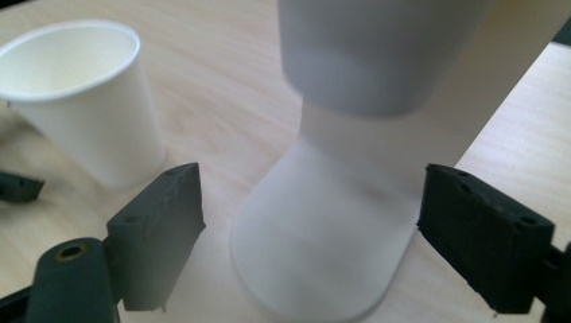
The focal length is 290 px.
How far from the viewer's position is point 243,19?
1.379 ft

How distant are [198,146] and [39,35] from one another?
0.401 ft

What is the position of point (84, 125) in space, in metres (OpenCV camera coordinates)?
(-0.111, -0.020, 0.161)

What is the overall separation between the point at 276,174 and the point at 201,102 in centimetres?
12.3

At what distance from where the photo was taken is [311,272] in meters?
0.169

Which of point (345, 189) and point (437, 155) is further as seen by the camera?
point (345, 189)

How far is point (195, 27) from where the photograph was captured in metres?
0.401

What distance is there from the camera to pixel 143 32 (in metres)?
0.382

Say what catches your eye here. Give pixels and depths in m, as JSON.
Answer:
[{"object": "cup", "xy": [81, 94], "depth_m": 0.147}]

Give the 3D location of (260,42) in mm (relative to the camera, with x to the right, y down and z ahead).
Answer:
(-31, -152, 373)

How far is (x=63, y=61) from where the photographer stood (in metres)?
0.193

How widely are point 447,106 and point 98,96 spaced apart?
0.620ft

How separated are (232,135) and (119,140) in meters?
0.094

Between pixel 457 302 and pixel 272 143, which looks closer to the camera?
pixel 457 302

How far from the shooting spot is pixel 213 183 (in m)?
0.219

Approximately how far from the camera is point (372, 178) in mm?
210

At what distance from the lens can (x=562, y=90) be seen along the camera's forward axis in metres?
0.296
